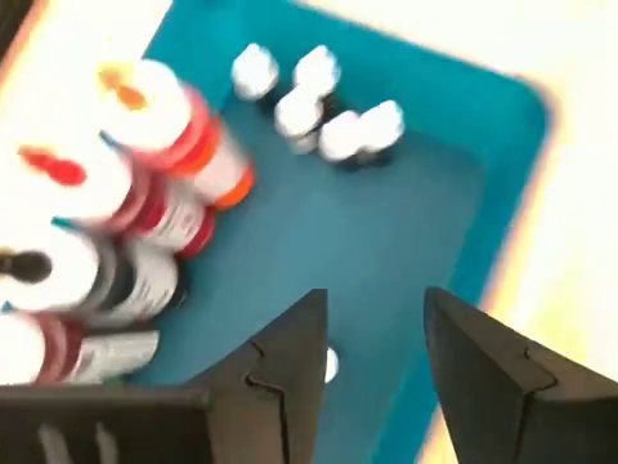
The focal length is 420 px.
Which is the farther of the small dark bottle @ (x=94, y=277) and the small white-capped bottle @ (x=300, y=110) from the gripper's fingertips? small white-capped bottle
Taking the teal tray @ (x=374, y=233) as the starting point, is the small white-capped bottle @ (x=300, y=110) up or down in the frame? up
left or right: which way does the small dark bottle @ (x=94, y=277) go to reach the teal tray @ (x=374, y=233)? right
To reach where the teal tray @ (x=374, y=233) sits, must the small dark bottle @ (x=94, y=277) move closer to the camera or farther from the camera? farther
